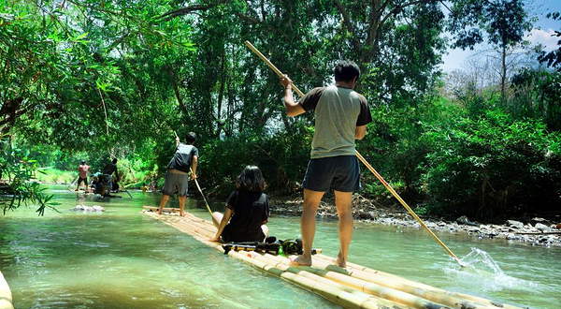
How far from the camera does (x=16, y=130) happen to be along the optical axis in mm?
14430

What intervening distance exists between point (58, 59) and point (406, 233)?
21.8 ft

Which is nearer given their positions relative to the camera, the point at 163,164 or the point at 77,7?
the point at 77,7

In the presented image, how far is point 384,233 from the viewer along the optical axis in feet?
27.8

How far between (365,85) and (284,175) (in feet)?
14.0

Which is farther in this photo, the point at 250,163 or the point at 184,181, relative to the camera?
the point at 250,163

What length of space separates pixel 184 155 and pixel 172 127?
10.7 m

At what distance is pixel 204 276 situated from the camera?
3936mm

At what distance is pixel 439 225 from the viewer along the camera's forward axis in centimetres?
995

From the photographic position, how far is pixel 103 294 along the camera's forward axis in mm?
3221

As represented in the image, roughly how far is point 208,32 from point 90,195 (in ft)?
23.8

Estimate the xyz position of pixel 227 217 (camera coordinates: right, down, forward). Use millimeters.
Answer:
(-604, 721, 5359)

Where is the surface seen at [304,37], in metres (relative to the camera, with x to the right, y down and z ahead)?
(0.87, -4.27, 17.20)

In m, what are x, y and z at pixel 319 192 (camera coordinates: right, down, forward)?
(0.34, 0.33, 4.11)

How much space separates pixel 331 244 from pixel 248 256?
2.21 meters

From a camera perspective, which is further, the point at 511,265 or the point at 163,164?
the point at 163,164

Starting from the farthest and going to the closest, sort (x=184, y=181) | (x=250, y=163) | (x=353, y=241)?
(x=250, y=163) → (x=184, y=181) → (x=353, y=241)

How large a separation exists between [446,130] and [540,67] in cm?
436

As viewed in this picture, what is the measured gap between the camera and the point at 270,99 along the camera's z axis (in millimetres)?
18062

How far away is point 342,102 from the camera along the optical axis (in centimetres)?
412

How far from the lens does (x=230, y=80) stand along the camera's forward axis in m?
20.6

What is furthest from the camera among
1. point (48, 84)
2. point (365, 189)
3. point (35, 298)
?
point (365, 189)

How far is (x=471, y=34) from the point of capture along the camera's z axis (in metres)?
17.6
